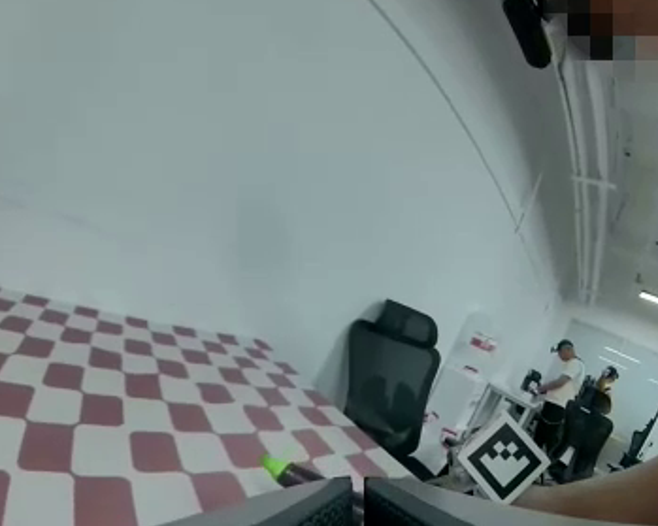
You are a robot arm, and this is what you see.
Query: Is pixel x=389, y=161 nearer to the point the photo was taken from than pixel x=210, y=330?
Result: no
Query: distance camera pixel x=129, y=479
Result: approximately 0.228m
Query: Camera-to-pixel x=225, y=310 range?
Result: approximately 0.899m
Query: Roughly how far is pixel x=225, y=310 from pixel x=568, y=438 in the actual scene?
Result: approximately 2.639m
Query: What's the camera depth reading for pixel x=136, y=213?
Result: approximately 0.703m
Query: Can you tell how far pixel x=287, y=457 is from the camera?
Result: approximately 0.386m
